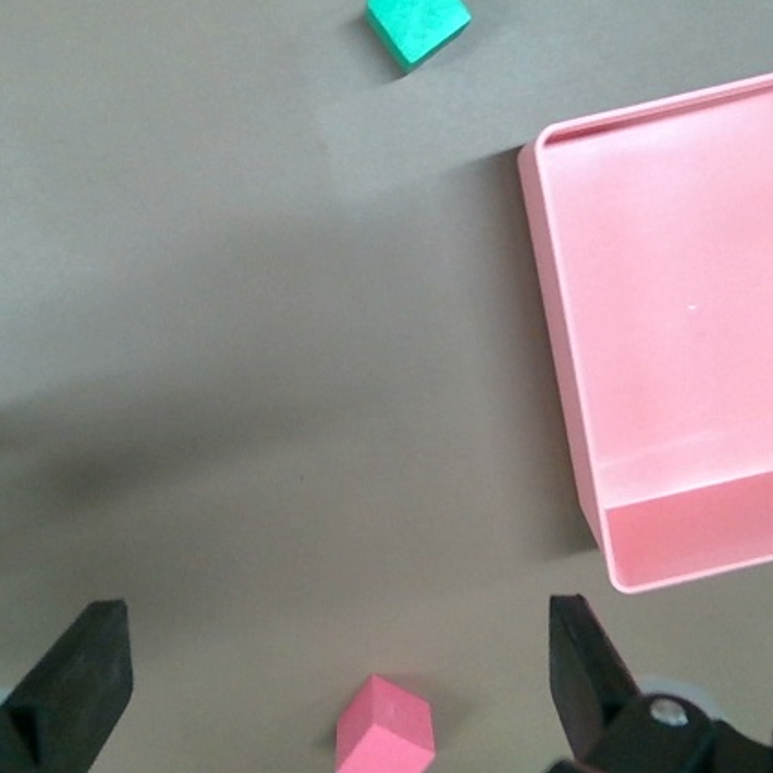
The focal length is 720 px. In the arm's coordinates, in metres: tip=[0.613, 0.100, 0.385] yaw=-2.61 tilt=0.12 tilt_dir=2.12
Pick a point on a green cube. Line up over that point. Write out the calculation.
Green cube: at (416, 11)
Going straight down, the gripper lands at: (366, 307)
Offset right in the picture: about 0.036 m
Offset up in the picture: about 0.198 m
Picture right, in the arm's axes = (cos(yaw), sin(yaw)) = (cos(-2.61), sin(-2.61)) = (-0.862, -0.507)
Picture up, in the arm's axes = (-sin(yaw), cos(yaw)) = (0.507, -0.862)
Move = offset right * picture right + offset up * picture up = 0.036 * (-0.862, -0.507) + 0.198 * (0.507, -0.862) = (0.069, -0.189) m
Goal = tip + move = (0.613, 0.100) + (0.069, -0.189) = (0.682, -0.089) m
Distance to move = sqrt(0.069^2 + (-0.189)^2) = 0.201 m
Lined up to begin with (within 0.02 m)? 0.201 >= 0.02, so no
